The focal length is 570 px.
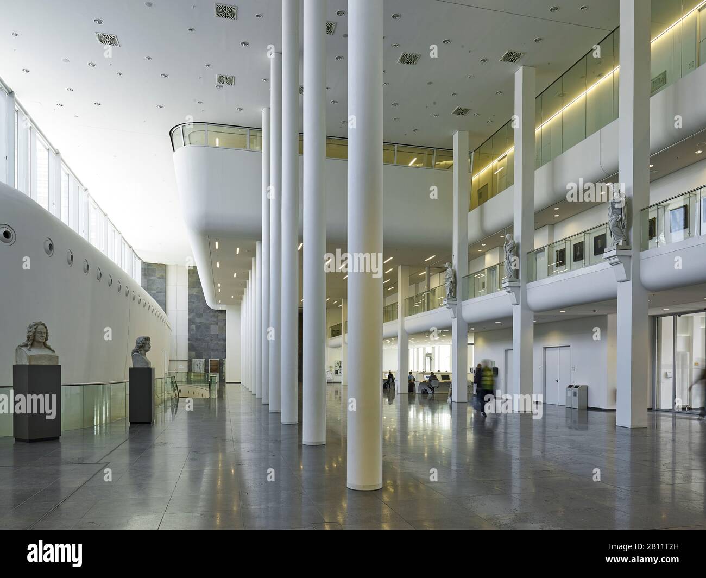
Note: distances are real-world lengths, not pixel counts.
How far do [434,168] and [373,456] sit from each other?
22.7 metres

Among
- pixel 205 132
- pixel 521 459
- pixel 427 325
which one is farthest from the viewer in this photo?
pixel 427 325

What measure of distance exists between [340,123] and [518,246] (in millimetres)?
9890

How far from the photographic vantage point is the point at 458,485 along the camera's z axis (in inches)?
275

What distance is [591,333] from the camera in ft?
72.3

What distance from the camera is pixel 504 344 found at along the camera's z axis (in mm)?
28812

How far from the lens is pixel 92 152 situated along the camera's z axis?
2833cm

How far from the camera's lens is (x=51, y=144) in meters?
27.2

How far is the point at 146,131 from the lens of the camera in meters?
26.1

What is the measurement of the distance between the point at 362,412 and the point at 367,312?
4.10 ft

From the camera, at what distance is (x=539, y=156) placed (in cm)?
2297

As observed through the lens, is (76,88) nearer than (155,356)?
Yes

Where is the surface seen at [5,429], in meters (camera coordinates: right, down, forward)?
(-7.38, 2.98, 11.99)

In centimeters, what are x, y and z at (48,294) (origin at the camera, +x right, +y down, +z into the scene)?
(-856, 16, 1587)

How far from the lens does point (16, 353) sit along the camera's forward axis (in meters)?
11.7

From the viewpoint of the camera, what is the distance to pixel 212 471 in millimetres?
7930

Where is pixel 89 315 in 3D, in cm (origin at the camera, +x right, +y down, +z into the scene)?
(-940, 94, 2020)

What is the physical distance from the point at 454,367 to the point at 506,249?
22.2ft

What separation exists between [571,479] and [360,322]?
11.4 ft

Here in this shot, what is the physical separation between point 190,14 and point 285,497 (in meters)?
16.3
